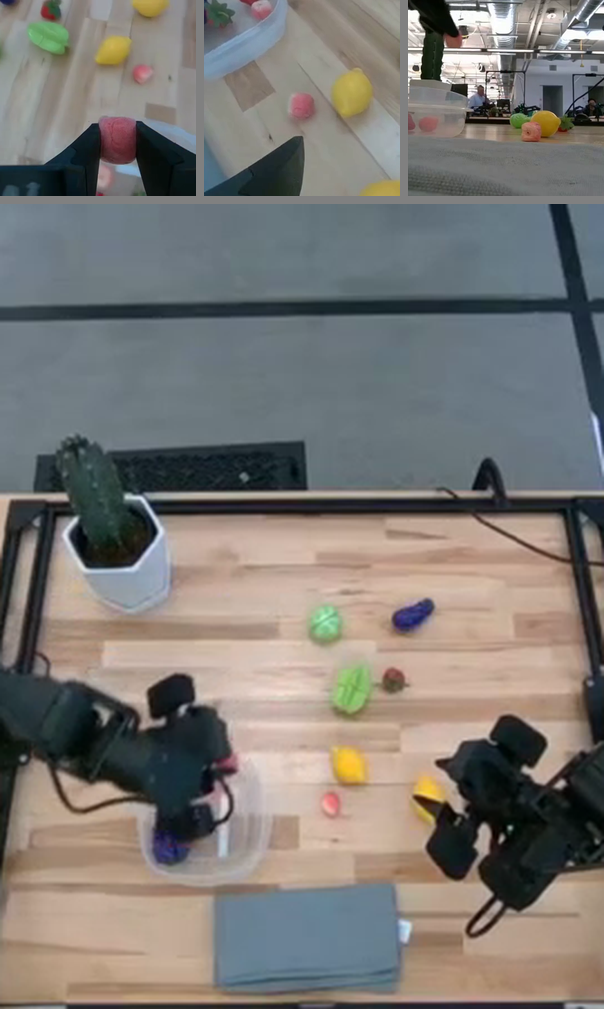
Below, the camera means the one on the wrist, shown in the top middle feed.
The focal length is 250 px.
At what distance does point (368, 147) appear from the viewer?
25.1cm

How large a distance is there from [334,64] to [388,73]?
69 millimetres

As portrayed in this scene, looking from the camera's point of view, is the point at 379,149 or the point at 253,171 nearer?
the point at 253,171

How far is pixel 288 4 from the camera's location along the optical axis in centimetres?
38.0

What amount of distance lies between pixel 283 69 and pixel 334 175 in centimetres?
14.9

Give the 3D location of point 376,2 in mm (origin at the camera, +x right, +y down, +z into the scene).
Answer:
(106, -137, 345)

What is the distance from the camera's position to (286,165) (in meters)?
0.080

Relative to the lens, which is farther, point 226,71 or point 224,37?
point 224,37

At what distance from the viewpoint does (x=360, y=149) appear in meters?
0.252

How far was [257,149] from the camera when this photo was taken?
0.918 ft

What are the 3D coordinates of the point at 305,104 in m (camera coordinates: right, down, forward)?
(0.005, 0.007, 0.269)

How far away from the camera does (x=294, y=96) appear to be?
0.275 m

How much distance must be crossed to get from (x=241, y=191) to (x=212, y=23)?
35.4cm

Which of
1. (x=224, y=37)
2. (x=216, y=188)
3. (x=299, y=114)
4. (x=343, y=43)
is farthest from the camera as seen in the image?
(x=224, y=37)

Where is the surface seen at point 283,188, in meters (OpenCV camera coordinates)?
(-0.005, 0.028, 0.078)

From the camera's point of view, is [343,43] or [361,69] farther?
[343,43]

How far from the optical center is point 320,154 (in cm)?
26.0

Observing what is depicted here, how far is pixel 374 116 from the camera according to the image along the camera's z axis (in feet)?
0.869

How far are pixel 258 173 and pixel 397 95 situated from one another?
0.233 metres

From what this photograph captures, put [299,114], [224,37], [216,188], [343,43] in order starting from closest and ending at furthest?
1. [216,188]
2. [299,114]
3. [343,43]
4. [224,37]

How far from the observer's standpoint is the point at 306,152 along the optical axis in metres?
0.265

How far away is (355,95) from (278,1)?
0.495 feet

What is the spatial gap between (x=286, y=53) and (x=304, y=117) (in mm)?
101
